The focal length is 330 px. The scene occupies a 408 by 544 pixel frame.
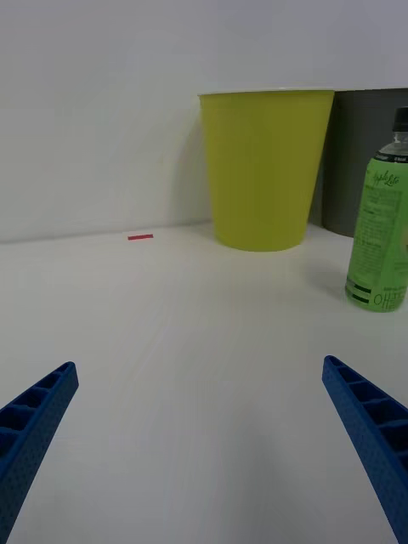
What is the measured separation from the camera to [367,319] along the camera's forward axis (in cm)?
35.7

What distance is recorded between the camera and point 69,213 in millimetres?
607

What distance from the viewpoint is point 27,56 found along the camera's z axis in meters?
0.493

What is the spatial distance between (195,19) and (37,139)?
0.317 metres

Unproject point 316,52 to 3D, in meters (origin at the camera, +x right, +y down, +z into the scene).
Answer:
(0.200, -0.389, 0.580)

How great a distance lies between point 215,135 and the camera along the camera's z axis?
1.553 feet

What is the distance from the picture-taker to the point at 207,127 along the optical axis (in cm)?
48.2

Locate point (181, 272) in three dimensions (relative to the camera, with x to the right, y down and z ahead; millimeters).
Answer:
(-30, -2, 476)

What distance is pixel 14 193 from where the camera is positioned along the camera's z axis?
572 millimetres

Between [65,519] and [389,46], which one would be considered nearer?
[65,519]

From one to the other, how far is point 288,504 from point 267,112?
16.26 inches

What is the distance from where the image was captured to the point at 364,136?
0.495m

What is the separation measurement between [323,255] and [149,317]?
0.961 feet

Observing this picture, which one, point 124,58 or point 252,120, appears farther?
point 124,58

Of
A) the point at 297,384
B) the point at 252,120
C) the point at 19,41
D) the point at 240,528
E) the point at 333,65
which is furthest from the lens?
the point at 333,65

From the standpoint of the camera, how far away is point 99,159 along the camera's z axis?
0.577 metres

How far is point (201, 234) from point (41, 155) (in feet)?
0.990

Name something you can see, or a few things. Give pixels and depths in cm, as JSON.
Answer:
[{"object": "light green bin", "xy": [266, 167], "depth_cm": 46.4}, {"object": "bottle", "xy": [379, 235], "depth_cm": 33.6}]
